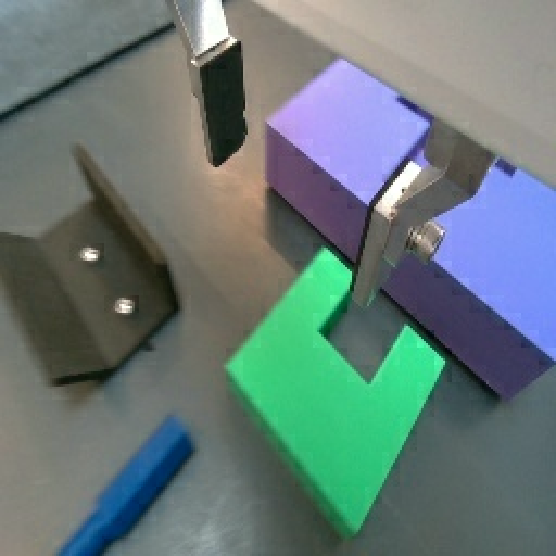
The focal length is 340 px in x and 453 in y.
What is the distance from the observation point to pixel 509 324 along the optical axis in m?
0.201

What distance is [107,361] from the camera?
0.232 meters

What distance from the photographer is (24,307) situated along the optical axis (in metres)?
0.216

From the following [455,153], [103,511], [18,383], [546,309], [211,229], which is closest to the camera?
[455,153]

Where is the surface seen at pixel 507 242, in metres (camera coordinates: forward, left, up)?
(0.227, -0.159, 0.018)

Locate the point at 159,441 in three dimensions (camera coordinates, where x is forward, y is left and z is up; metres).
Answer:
(0.198, 0.066, -0.072)

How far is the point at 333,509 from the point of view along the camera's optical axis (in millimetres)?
182

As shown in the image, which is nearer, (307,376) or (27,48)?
(307,376)

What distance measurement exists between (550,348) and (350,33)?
7.89 inches

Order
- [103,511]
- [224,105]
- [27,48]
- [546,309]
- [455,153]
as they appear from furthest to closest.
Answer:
[27,48]
[546,309]
[103,511]
[224,105]
[455,153]

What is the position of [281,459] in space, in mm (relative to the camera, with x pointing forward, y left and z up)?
(215, -6, -87)

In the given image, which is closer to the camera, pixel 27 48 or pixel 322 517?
pixel 322 517

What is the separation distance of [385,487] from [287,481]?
0.200ft

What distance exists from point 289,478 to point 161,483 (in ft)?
0.253

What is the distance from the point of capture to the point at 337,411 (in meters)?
0.200

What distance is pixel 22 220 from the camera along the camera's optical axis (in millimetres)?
292

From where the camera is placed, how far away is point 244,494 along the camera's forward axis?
0.206 metres

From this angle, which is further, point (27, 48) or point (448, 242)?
point (27, 48)

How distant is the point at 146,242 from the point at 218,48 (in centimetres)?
11.5

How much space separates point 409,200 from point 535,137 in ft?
0.165

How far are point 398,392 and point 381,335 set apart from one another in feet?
0.176

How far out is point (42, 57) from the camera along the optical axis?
14.15 inches

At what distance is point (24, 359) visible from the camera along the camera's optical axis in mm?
238
